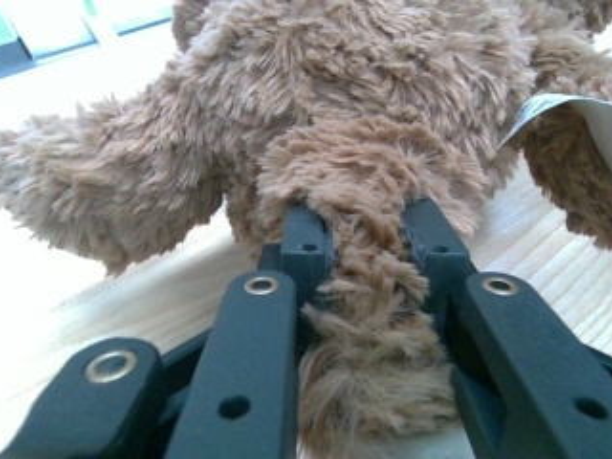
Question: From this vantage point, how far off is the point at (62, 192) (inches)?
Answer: I'd estimate 6 inches.

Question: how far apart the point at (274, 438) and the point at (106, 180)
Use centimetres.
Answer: Somewhere around 14 centimetres.

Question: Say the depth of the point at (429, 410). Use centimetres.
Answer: Maybe 8 centimetres.

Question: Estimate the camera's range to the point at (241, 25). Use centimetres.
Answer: I'd estimate 12 centimetres.

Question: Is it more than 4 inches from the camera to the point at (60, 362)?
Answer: yes

